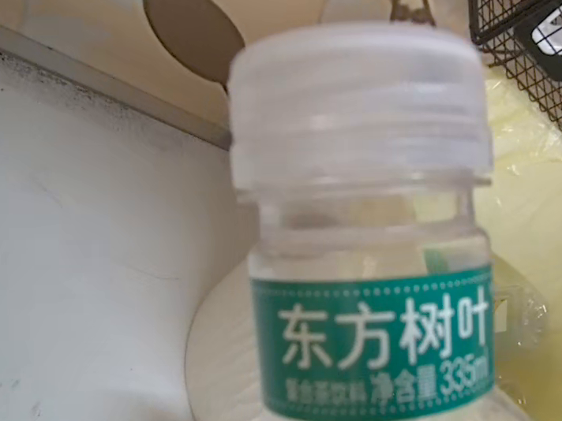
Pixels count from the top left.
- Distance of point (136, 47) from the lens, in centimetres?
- 54.2cm
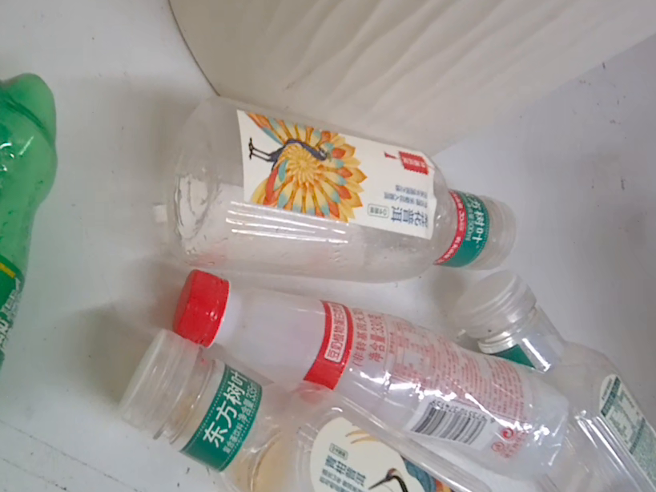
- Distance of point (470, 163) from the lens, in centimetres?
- 41.4cm
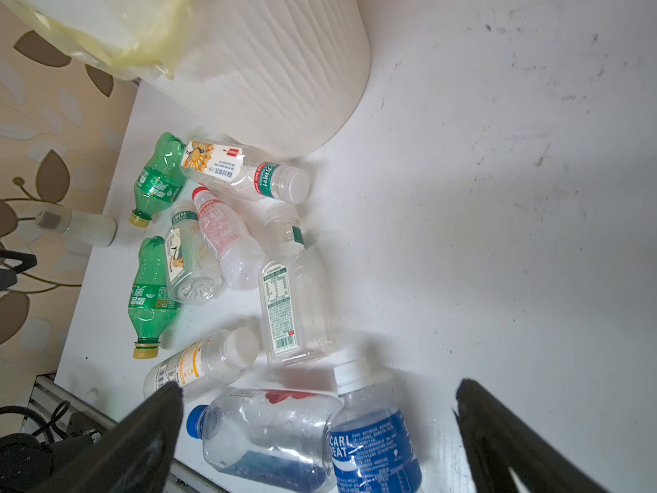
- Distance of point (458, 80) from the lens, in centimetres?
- 29.3cm
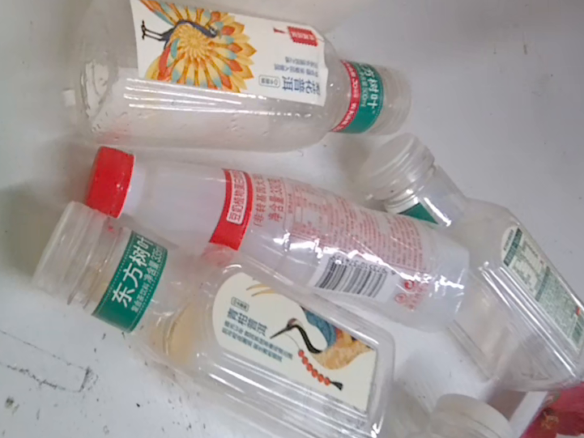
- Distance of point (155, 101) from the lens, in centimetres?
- 22.8cm
